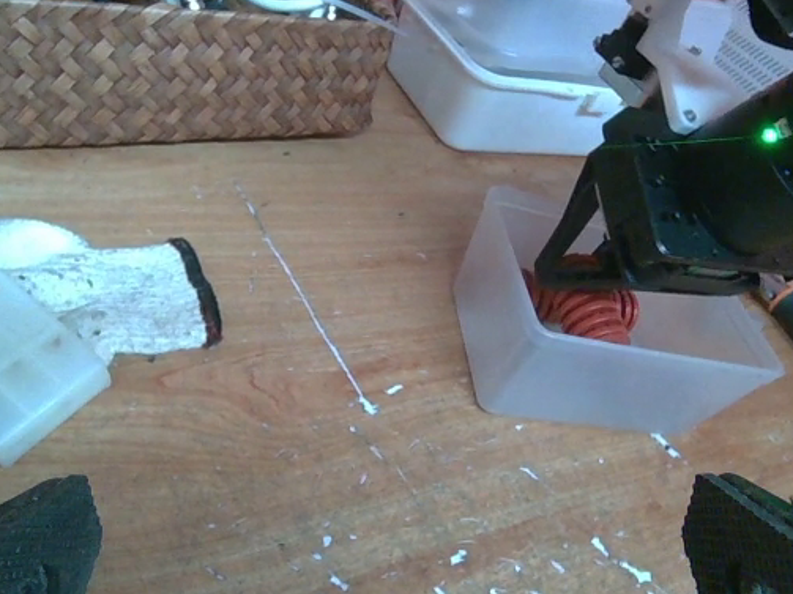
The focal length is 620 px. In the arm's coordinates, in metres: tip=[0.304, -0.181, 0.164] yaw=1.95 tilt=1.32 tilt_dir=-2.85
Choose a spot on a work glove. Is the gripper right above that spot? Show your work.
Work glove: pixel (78, 290)
Spot straight below the gripper: below the image
Error right in the image ≈ -0.103 m
Error up in the image ≈ 0.154 m
Image right, in the arm's axes = (cos(yaw), sin(yaw)) = (cos(1.95), sin(1.95)) = (-0.370, 0.929)
Image up, in the arm's axes = (-sin(yaw), cos(yaw)) = (-0.929, -0.370)
Move = error right × image right + error up × image up = -0.103 × (-0.370, 0.929) + 0.154 × (-0.929, -0.370) = (-0.105, -0.153) m
New position = tip + move = (0.304, -0.181) + (-0.105, -0.153) = (0.199, -0.334) m
Distance to move = √((-0.105)² + (-0.153)²) = 0.186 m
Lined up (within 0.02 m)? 0.186 ≥ 0.02, so no
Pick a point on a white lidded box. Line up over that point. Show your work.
White lidded box: pixel (517, 48)
Spot straight below the gripper: below the image
Error right in the image ≈ 0.111 m
Error up in the image ≈ 0.402 m
Image right, in the arm's axes = (cos(yaw), sin(yaw)) = (cos(1.95), sin(1.95)) = (-0.370, 0.929)
Image up, in the arm's axes = (-sin(yaw), cos(yaw)) = (-0.929, -0.370)
Move = error right × image right + error up × image up = 0.111 × (-0.370, 0.929) + 0.402 × (-0.929, -0.370) = (-0.415, -0.046) m
New position = tip + move = (0.304, -0.181) + (-0.415, -0.046) = (-0.111, -0.227) m
Distance to move = √((-0.415)² + (-0.046)²) = 0.418 m
Already lined up (within 0.02 m)? 0.418 ≥ 0.02, so no
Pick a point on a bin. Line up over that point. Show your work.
Bin: pixel (612, 369)
Spot straight below the gripper: below the image
Error right in the image ≈ 0.138 m
Error up in the image ≈ 0.142 m
Image right, in the arm's axes = (cos(yaw), sin(yaw)) = (cos(1.95), sin(1.95)) = (-0.370, 0.929)
Image up, in the arm's axes = (-sin(yaw), cos(yaw)) = (-0.929, -0.370)
Move = error right × image right + error up × image up = 0.138 × (-0.370, 0.929) + 0.142 × (-0.929, -0.370) = (-0.183, 0.076) m
New position = tip + move = (0.304, -0.181) + (-0.183, 0.076) = (0.121, -0.105) m
Distance to move = √((-0.183)² + 0.076²) = 0.198 m
Already lined up (within 0.02 m)? 0.198 ≥ 0.02, so no
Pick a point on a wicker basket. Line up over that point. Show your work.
Wicker basket: pixel (139, 62)
Spot straight below the gripper: below the image
Error right in the image ≈ -0.116 m
Error up in the image ≈ 0.278 m
Image right, in the arm's axes = (cos(yaw), sin(yaw)) = (cos(1.95), sin(1.95)) = (-0.370, 0.929)
Image up, in the arm's axes = (-sin(yaw), cos(yaw)) = (-0.929, -0.370)
Move = error right × image right + error up × image up = -0.116 × (-0.370, 0.929) + 0.278 × (-0.929, -0.370) = (-0.215, -0.211) m
New position = tip + move = (0.304, -0.181) + (-0.215, -0.211) = (0.089, -0.392) m
Distance to move = √((-0.215)² + (-0.211)²) = 0.301 m
Already lined up (within 0.02 m)? 0.301 ≥ 0.02, so no
